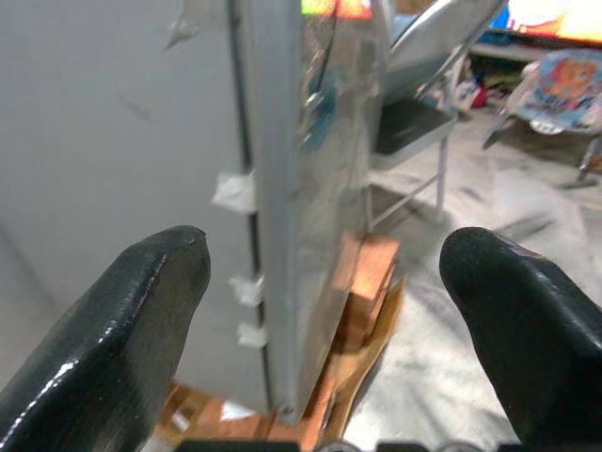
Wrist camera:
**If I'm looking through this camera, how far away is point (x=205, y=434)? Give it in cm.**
61.6 cm.

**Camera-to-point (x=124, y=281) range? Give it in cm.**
6.7 cm.

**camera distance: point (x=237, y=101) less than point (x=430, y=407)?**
Yes.

